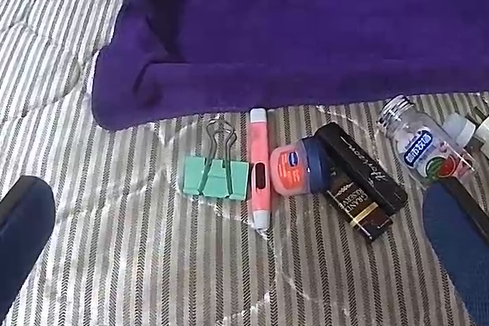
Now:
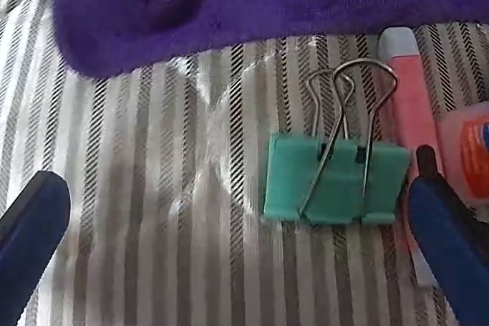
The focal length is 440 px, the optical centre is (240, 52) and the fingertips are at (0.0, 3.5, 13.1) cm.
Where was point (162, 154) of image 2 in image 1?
[140, 165]
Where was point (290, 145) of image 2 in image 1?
[195, 159]
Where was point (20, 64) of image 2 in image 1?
[72, 121]
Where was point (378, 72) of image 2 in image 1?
[246, 128]
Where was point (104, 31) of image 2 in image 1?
[115, 108]
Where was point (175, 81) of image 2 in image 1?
[148, 133]
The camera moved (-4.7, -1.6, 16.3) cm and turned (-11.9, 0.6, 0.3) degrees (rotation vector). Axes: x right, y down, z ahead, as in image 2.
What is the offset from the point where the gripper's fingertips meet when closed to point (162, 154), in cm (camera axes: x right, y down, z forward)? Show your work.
Match in image 1: (140, 165)
Lens distortion: too large to triangulate
Estimated depth ≈ 13.7 cm
Right of the camera = (x − centre x) × depth ÷ focal length = (162 − 240) × 13.7 ÷ 440 = -2.4 cm
Down from the camera = (y − centre y) × depth ÷ focal length = (154 − 52) × 13.7 ÷ 440 = 3.2 cm
Offset = (right, down, depth) − fingertips = (-2.4, 3.2, 13.7) − (0.0, 3.5, 13.1) = (-2.4, -0.3, 0.6) cm
Between the fingers? maybe
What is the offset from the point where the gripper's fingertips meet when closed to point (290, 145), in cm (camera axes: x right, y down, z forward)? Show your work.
Match in image 1: (195, 159)
Lens distortion: small
Without the rotation = (195, 159) rotated by (11.9, -0.6, -0.3) degrees = (192, 66)
Parallax in x = 192 − 290 = -98 px
Pixels from centre = 192 − 240 = -48 px
Depth = (focal length × move right − pixels from centre × move ahead) ÷ parallax = (440 × (-4.7) − (-48) × 16.3) ÷ (-98) = (-2068 − (-782.4)) ÷ (-98) = -1285.6 ÷ (-98) = 13.1 cm
Right of the camera = (x − centre x) × depth ÷ focal length = (290 − 240) × 13.1 ÷ 440 = 1.5 cm
Down from the camera = (y − centre y) × depth ÷ focal length = (145 − 52) × 13.1 ÷ 440 = 2.8 cm
Offset = (right, down, depth) − fingertips = (1.5, 2.8, 13.1) − (0.0, 3.5, 13.1) = (1.5, -0.7, 0.0) cm
Between the fingers? yes
